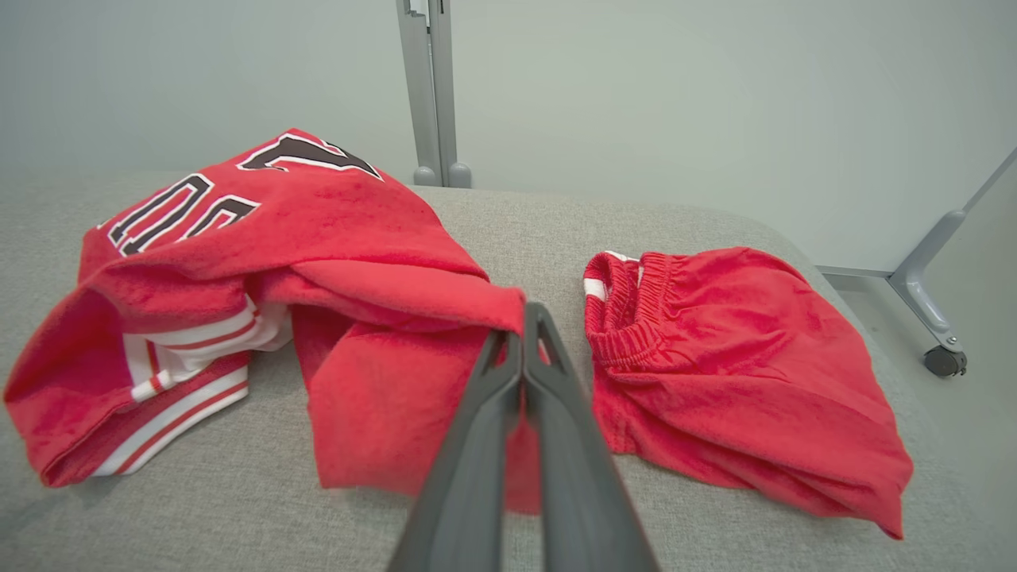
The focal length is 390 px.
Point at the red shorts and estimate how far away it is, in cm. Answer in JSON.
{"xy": [740, 332], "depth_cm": 20.9}
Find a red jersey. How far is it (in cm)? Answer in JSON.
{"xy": [317, 239], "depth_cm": 17.3}
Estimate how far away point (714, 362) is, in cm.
19.3
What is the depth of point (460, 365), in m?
0.116
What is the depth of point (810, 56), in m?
0.528
